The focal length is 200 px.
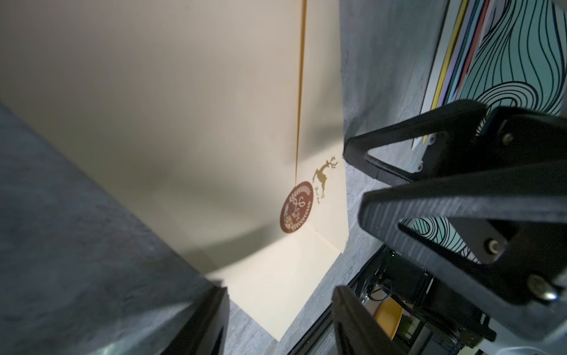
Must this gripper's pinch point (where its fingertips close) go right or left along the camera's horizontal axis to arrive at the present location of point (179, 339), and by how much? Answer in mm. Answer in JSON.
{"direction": "left", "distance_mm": 32}

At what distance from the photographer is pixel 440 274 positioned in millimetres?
90

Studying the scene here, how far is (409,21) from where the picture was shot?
14.3 centimetres

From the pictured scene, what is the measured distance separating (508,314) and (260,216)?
111 mm

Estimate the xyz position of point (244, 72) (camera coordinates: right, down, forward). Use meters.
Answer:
(-0.012, -0.035, 0.069)

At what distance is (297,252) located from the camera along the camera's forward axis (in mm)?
142

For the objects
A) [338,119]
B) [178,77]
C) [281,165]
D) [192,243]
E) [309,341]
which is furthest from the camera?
[309,341]

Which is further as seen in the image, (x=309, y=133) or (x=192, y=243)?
(x=309, y=133)

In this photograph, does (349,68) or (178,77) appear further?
(349,68)

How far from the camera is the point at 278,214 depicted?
0.11 m

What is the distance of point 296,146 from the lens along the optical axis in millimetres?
102

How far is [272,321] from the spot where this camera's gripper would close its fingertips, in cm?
7.4

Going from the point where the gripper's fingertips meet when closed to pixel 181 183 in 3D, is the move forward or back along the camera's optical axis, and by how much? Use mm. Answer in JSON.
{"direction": "back", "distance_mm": 28}

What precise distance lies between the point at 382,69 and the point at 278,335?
0.690ft

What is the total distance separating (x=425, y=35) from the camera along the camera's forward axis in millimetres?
173

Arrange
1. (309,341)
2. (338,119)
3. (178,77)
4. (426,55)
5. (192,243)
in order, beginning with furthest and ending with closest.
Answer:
(309,341) → (426,55) → (338,119) → (192,243) → (178,77)

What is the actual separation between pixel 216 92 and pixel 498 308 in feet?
0.45

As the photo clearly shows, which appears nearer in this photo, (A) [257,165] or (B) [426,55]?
(A) [257,165]

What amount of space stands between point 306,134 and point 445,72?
260mm

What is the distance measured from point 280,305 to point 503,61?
62.6cm

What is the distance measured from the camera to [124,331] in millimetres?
71

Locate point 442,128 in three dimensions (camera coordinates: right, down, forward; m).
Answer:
(0.102, -0.031, 0.125)

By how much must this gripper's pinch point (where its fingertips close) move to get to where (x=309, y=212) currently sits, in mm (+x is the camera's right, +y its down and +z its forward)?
(20, -30, 39)

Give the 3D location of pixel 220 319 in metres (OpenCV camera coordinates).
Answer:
(-0.025, 0.055, 0.085)

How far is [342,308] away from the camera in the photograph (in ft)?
0.26

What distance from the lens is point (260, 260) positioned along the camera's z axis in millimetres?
113

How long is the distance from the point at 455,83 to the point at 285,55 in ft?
1.15
